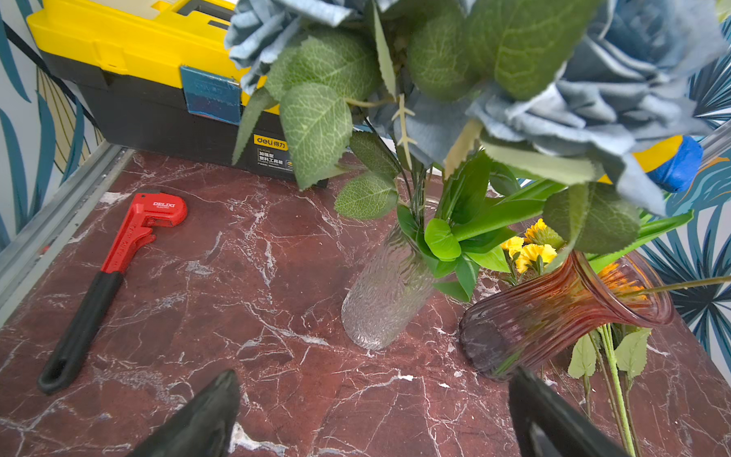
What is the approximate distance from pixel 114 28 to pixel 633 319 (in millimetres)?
578

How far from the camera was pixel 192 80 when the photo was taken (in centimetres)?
33.1

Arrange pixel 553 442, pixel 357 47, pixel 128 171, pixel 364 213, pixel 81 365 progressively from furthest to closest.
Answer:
pixel 128 171 → pixel 81 365 → pixel 364 213 → pixel 357 47 → pixel 553 442

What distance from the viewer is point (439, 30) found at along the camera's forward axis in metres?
0.091

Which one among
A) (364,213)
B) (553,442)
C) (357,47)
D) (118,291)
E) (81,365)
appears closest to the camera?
(553,442)

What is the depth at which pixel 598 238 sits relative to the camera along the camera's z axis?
122 millimetres

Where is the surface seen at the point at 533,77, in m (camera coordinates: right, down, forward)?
(0.041, -0.035, 0.065)

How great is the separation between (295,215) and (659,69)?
42.0 centimetres

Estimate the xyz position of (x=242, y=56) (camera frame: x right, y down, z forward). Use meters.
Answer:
(-0.057, -0.076, 0.129)

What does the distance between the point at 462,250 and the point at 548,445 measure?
5.80 inches

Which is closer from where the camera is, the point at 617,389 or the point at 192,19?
the point at 192,19

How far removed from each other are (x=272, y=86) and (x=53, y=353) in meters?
0.325

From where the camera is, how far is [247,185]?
0.451 metres

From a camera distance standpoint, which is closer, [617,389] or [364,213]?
[364,213]

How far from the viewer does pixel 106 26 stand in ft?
0.993

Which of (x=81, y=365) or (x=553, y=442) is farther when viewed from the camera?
(x=81, y=365)

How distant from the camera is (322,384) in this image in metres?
0.322

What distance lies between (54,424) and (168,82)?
1.098 ft

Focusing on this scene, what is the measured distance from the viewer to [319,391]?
0.317 meters

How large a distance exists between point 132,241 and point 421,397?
15.41 inches

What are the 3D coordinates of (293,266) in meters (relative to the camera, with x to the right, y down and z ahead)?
(-0.102, 0.051, 0.393)

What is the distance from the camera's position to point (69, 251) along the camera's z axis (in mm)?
325

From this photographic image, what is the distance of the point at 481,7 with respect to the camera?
7.2 cm
